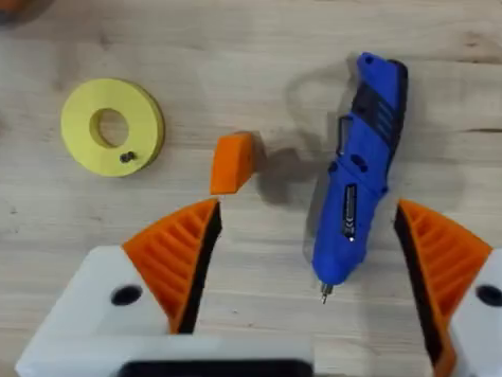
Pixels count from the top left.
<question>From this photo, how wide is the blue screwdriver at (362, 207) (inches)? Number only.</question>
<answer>2.1</answer>
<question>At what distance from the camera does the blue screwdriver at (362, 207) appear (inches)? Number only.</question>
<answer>13.1</answer>
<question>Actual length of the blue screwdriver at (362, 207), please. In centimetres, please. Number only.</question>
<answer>22.1</answer>
